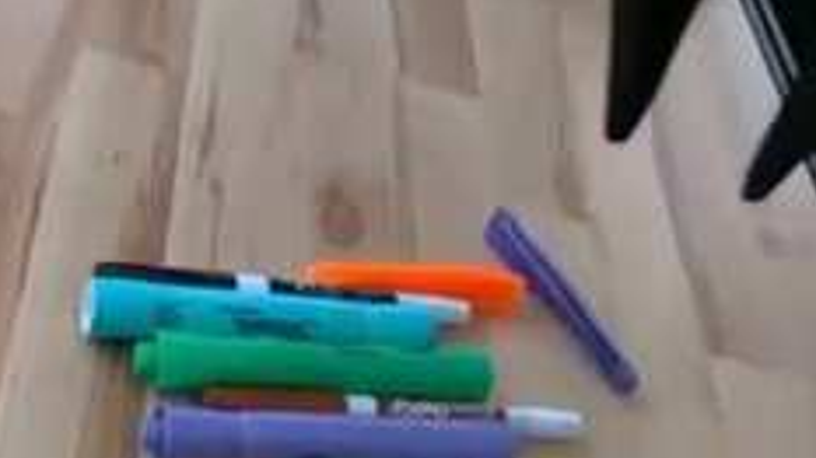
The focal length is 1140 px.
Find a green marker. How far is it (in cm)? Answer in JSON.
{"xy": [183, 361], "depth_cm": 34.9}
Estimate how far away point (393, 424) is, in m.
0.359
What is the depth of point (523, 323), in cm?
42.9
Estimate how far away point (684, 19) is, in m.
0.351
